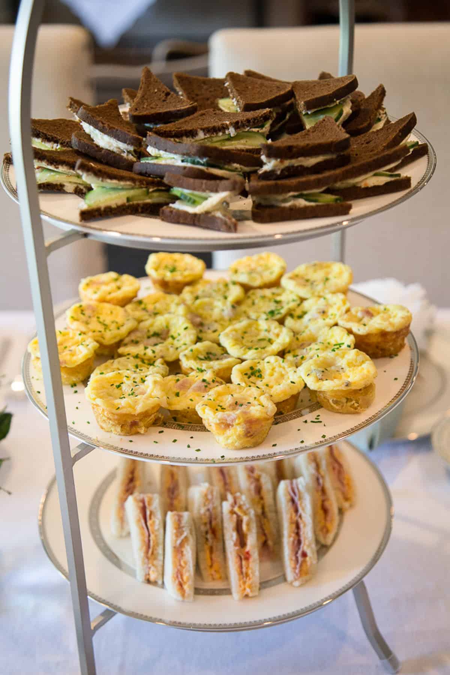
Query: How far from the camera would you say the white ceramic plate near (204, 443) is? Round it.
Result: ~70cm
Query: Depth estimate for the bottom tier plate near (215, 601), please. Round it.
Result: ~77cm
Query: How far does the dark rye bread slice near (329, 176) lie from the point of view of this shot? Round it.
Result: ~66cm
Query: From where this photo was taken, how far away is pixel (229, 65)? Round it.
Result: ~121cm
